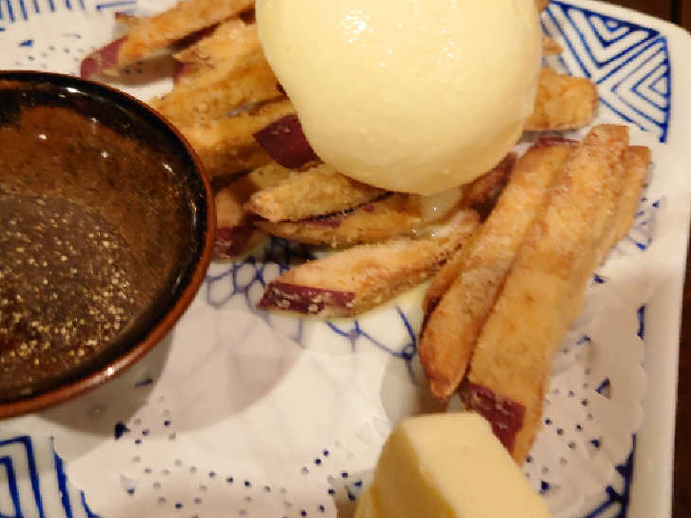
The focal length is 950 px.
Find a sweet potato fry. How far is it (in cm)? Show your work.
Location: (547, 289)
Opposite edges: (495, 432), (611, 125)
Size in the image = sqrt((611 - 495)^2 + (432 - 125)^2) = 328 px
Physical size: about 6.6 cm
Distance = focal length * physical size / size in the image = 950 * 6.6 / 328 = 19.1 cm
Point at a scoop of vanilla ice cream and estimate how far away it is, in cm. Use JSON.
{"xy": [403, 43], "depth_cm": 19.2}
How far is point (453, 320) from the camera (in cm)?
19.1
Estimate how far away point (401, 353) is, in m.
0.209
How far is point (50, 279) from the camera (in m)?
0.186
